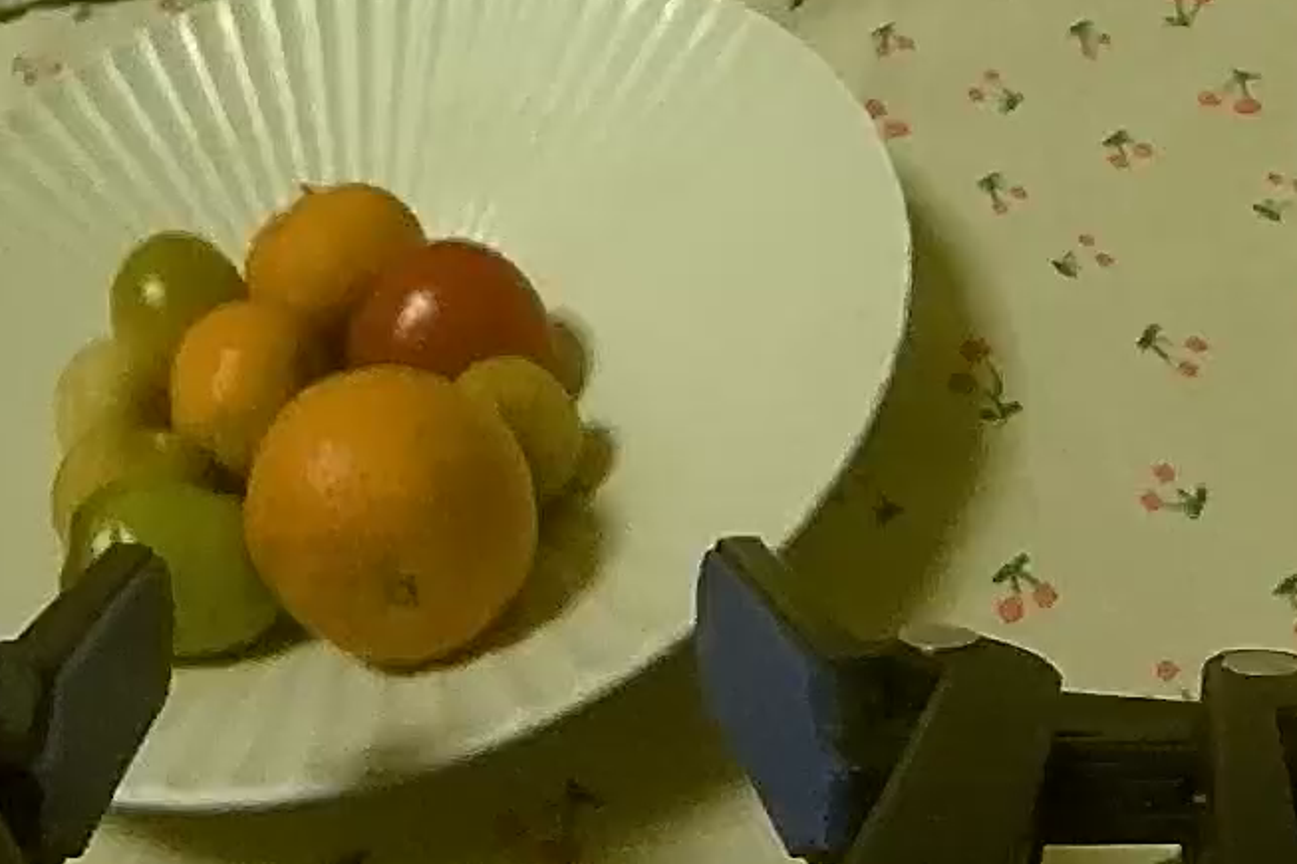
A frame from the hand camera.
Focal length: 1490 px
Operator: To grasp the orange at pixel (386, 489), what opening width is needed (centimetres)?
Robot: Just about 4.2 centimetres.
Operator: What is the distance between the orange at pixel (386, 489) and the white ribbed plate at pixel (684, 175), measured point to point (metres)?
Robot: roughly 0.112 metres
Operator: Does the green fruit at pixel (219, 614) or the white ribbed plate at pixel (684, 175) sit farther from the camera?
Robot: My answer is the white ribbed plate.
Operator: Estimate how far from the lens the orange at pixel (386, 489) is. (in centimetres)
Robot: The orange at pixel (386, 489) sits about 20.0 centimetres away.
